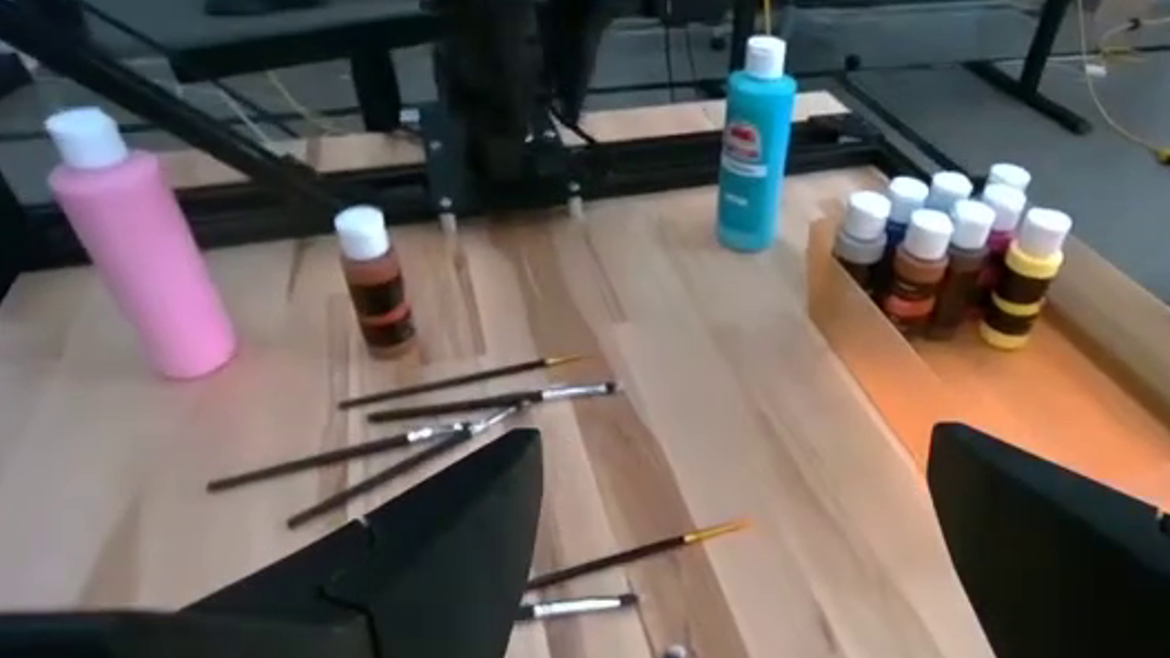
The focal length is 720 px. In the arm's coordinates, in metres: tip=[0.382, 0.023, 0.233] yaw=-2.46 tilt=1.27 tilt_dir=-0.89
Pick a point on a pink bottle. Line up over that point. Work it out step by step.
Pink bottle: pixel (107, 182)
Going straight down, the gripper lands: below the image
Error right in the image ≈ -0.308 m
Error up in the image ≈ 0.262 m
Image right, in the arm's axes = (cos(yaw), sin(yaw)) = (cos(-2.46), sin(-2.46)) = (-0.777, -0.630)
Image up, in the arm's axes = (-sin(yaw), cos(yaw)) = (0.630, -0.777)
Move = error right × image right + error up × image up = -0.308 × (-0.777, -0.630) + 0.262 × (0.630, -0.777) = (0.404, -0.010) m
New position = tip + move = (0.382, 0.023) + (0.404, -0.010) = (0.786, 0.013) m
Distance to move = √(0.404² + (-0.010)²) = 0.404 m
Lined up before moving (within 0.02 m)? 0.404 ≥ 0.02, so no
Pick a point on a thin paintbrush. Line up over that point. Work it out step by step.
Thin paintbrush: pixel (557, 360)
Going straight down, the gripper lands: below the image
Error right in the image ≈ -0.094 m
Error up in the image ≈ 0.292 m
Image right, in the arm's axes = (cos(yaw), sin(yaw)) = (cos(-2.46), sin(-2.46)) = (-0.777, -0.630)
Image up, in the arm's axes = (-sin(yaw), cos(yaw)) = (0.630, -0.777)
Move = error right × image right + error up × image up = -0.094 × (-0.777, -0.630) + 0.292 × (0.630, -0.777) = (0.257, -0.168) m
New position = tip + move = (0.382, 0.023) + (0.257, -0.168) = (0.639, -0.145) m
Distance to move = √(0.257² + (-0.168)²) = 0.307 m
Lined up before moving (within 0.02 m)? 0.307 ≥ 0.02, so no
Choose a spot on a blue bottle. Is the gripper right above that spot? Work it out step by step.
Blue bottle: pixel (758, 85)
Going straight down, the gripper lands: below the image
Error right in the image ≈ 0.045 m
Error up in the image ≈ 0.436 m
Image right, in the arm's axes = (cos(yaw), sin(yaw)) = (cos(-2.46), sin(-2.46)) = (-0.777, -0.630)
Image up, in the arm's axes = (-sin(yaw), cos(yaw)) = (0.630, -0.777)
Move = error right × image right + error up × image up = 0.045 × (-0.777, -0.630) + 0.436 × (0.630, -0.777) = (0.240, -0.367) m
New position = tip + move = (0.382, 0.023) + (0.240, -0.367) = (0.622, -0.344) m
Distance to move = √(0.240² + (-0.367)²) = 0.439 m
Lined up (within 0.02 m)? 0.439 ≥ 0.02, so no
